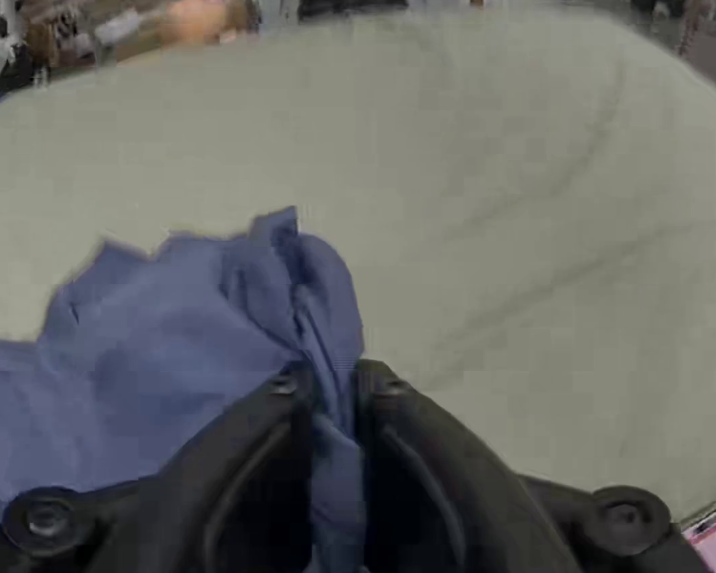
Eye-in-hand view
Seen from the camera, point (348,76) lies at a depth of 55.7 centimeters.
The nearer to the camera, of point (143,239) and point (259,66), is point (143,239).
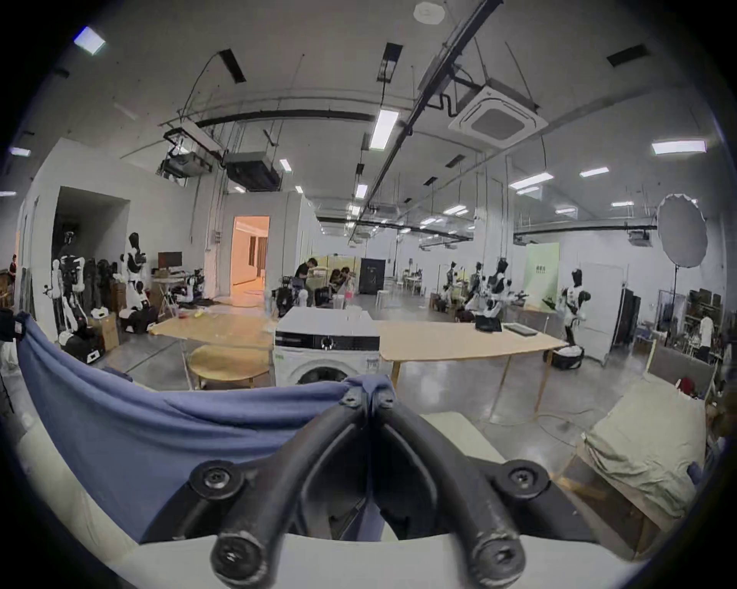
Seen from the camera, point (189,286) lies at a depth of 275.0 centimeters.
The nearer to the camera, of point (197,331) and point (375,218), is point (197,331).
